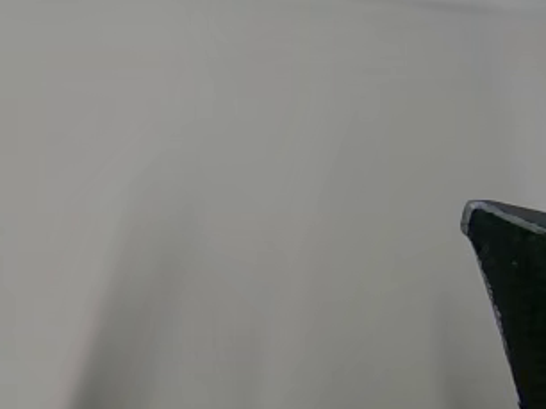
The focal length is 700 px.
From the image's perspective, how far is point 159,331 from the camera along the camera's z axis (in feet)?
0.512

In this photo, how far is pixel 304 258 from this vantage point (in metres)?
0.173

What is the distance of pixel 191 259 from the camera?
16.9 centimetres

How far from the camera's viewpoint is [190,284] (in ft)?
0.541

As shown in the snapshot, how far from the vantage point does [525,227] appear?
9.2 centimetres

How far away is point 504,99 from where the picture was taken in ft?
0.735

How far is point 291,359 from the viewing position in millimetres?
155

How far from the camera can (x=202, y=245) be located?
0.566 feet

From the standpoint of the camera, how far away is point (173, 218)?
177 millimetres
